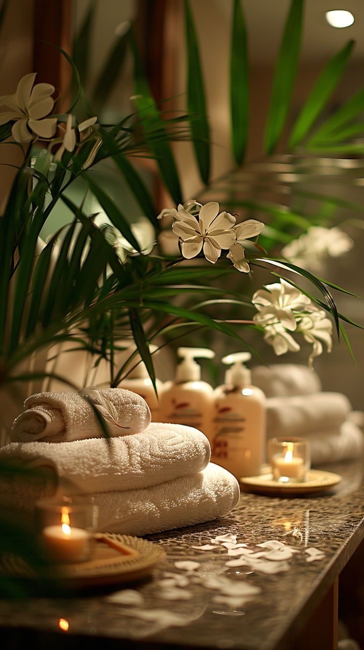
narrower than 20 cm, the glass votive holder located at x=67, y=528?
yes
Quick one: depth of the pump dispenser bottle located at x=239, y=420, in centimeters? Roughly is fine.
It's roughly 166 cm from the lens.
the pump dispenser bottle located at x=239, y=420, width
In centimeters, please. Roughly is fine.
Just about 8 cm.
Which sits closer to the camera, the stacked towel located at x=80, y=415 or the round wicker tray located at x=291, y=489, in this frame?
Closer: the stacked towel
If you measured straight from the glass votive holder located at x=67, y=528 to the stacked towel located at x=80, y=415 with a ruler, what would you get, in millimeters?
About 209 mm, straight-line.
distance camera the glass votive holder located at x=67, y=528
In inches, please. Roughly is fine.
Its depth is about 44 in.
